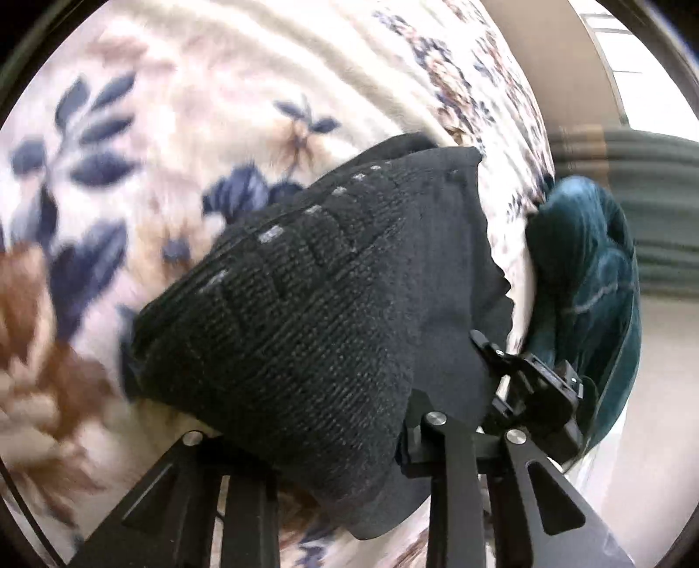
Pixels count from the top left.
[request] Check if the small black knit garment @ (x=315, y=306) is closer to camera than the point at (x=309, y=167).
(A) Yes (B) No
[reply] A
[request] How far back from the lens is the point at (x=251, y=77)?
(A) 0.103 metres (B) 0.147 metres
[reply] A
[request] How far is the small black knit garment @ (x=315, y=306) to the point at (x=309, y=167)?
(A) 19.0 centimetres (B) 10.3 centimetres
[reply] B
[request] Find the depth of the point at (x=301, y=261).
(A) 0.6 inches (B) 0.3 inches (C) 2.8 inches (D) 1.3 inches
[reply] C
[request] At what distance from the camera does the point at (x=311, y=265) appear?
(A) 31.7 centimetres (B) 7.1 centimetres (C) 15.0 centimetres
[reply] B
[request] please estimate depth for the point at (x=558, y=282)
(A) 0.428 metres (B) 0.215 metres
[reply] A
